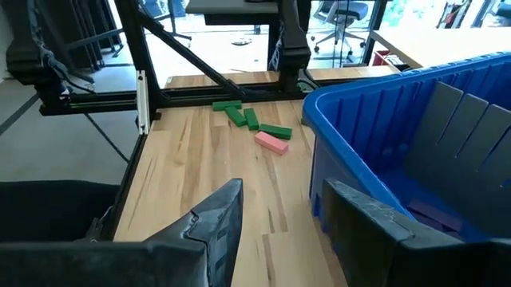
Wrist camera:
Query: Splitting the image down the middle, would the right piece hold less or more of the grey divider located at [458, 158] than the left piece?
Result: more
Query: To make the centring error on the blue bin located at [362, 115] worse, should the camera be rotated left or right?
Result: left
Query: For someone being photographed and looking back at this camera, is the grey divider located at [458, 158] on their right or left?
Result: left
